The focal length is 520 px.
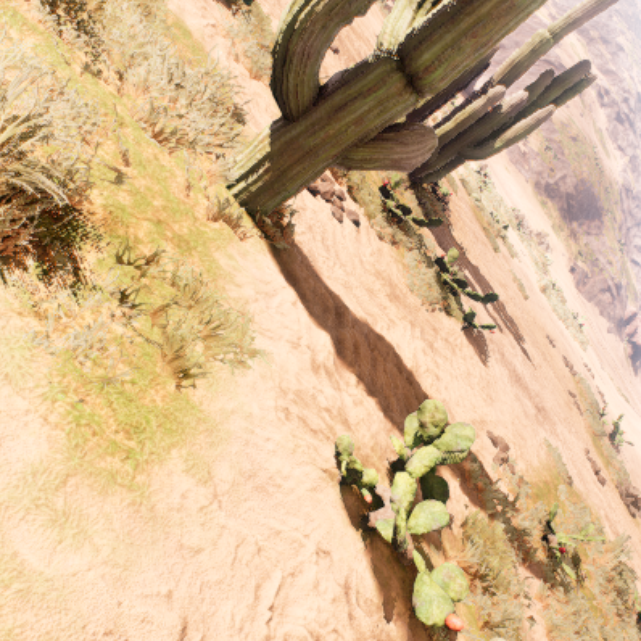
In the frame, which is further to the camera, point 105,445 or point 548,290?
point 548,290

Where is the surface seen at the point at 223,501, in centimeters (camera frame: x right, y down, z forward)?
(-35, 68, 196)

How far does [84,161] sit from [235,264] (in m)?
0.84

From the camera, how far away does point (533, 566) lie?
14.0ft

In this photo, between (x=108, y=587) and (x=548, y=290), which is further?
(x=548, y=290)

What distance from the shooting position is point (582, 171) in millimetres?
35755

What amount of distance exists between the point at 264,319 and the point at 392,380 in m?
1.42

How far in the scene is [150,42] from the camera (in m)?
3.39

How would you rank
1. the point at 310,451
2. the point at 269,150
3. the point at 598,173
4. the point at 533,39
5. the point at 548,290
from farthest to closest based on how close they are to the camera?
the point at 598,173 → the point at 548,290 → the point at 533,39 → the point at 269,150 → the point at 310,451

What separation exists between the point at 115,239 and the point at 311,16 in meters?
1.48

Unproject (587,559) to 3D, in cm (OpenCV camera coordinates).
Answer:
(310, 278, 558)

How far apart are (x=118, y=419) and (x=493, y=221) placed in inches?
537

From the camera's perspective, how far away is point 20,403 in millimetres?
1599

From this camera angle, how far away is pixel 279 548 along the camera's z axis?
2049 mm

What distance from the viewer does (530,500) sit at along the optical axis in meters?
5.09

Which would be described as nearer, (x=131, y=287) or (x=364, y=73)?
(x=131, y=287)

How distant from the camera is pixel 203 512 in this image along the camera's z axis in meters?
1.86

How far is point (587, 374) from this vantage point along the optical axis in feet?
49.8

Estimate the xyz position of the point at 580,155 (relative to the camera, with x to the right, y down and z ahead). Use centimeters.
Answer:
(1952, -1233, 3669)

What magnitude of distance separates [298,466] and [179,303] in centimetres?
90

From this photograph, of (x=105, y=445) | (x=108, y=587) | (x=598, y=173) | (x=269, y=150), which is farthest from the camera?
(x=598, y=173)

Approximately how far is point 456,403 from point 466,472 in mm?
818

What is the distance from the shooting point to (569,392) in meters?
10.5
